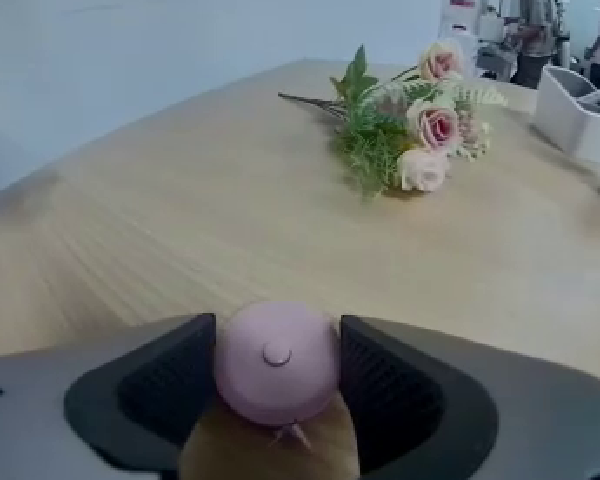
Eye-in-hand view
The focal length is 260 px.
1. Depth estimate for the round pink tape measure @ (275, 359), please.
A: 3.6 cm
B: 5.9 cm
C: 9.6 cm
C: 9.6 cm
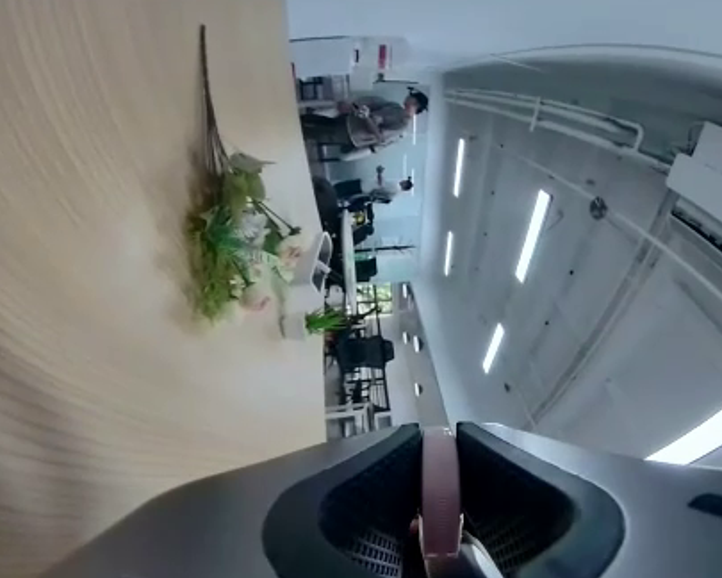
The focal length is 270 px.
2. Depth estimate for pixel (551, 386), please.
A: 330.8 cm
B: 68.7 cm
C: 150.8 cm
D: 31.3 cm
A: 330.8 cm
